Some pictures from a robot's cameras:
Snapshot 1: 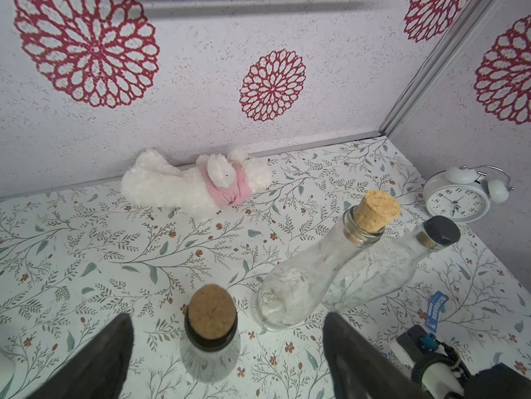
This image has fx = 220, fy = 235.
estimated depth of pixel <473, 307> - 50.8 cm
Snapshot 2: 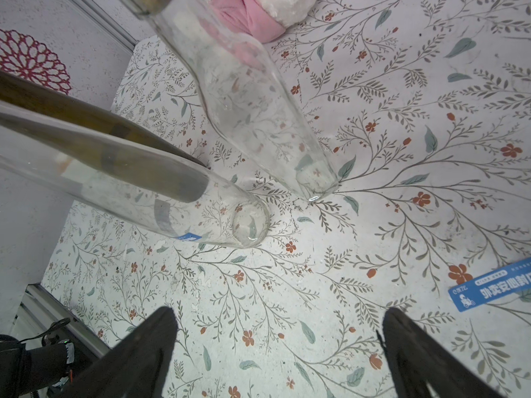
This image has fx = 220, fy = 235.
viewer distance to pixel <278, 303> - 29.2 cm
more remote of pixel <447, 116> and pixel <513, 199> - Pixel <447, 116>
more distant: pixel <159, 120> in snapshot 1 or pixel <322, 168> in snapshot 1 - Pixel <322, 168> in snapshot 1
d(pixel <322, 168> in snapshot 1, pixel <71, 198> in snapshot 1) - 63.8 cm
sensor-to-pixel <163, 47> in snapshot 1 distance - 37.7 cm
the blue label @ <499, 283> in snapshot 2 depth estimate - 19.3 cm
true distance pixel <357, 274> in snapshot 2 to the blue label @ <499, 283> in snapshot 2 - 12.5 cm
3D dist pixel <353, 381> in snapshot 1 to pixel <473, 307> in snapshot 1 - 58.0 cm
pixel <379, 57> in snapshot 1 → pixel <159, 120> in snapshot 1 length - 56.7 cm
